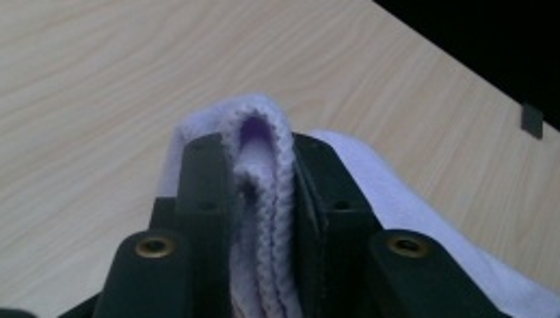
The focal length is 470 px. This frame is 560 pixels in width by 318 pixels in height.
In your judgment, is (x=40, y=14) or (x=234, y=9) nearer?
(x=40, y=14)

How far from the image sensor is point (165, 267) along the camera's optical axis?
0.212ft

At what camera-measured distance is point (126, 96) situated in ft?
0.948

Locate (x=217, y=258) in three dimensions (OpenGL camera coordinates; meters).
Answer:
(-0.011, -0.017, -0.078)

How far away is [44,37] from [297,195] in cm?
26.5

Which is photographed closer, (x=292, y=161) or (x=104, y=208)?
(x=292, y=161)

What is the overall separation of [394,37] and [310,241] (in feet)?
1.417

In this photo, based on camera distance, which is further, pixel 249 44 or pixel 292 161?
pixel 249 44

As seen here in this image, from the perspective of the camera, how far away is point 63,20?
304 millimetres

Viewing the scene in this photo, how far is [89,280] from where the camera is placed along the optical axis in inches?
8.36

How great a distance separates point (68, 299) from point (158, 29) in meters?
0.213

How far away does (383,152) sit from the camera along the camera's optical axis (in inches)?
14.28

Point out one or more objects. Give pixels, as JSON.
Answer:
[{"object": "white towel", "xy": [260, 128]}]

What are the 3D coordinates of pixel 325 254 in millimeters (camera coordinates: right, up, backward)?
(7, -15, -79)

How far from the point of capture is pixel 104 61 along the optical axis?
29.8cm

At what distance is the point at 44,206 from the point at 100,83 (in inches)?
3.79

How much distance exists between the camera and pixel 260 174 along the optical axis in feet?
0.325

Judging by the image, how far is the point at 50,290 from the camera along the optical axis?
0.661ft
